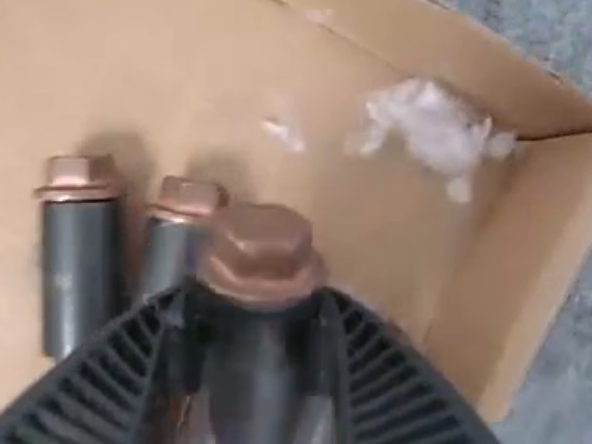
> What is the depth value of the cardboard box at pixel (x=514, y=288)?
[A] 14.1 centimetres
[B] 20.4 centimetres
[A]
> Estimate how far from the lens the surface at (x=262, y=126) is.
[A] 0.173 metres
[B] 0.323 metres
[A]
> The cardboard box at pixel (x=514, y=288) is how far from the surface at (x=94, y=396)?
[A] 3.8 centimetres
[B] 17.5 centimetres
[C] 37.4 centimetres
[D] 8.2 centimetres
[D]
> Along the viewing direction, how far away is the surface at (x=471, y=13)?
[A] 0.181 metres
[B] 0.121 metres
[A]
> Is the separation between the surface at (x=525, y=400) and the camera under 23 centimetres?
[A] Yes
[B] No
[A]
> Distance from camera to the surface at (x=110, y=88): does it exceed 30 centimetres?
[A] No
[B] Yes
[A]
